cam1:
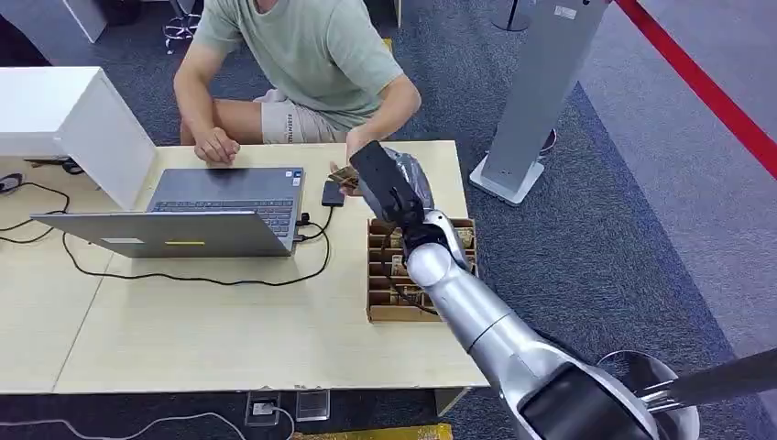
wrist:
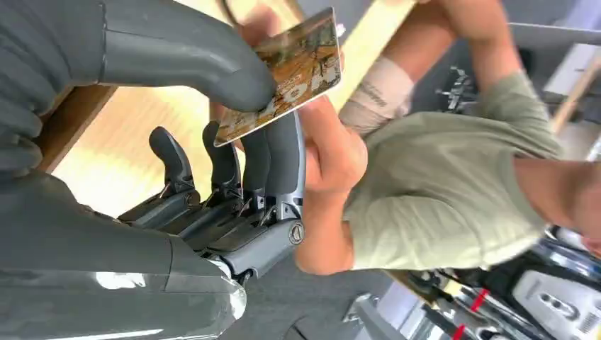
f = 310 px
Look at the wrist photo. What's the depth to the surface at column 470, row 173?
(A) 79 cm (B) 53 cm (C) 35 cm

(B) 53 cm

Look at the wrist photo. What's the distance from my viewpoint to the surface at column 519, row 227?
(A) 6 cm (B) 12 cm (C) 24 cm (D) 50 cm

(D) 50 cm

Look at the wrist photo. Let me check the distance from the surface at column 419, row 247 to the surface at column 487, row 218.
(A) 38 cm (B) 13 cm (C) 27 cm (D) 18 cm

(B) 13 cm

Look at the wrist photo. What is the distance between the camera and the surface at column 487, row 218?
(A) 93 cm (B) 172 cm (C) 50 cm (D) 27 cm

(C) 50 cm

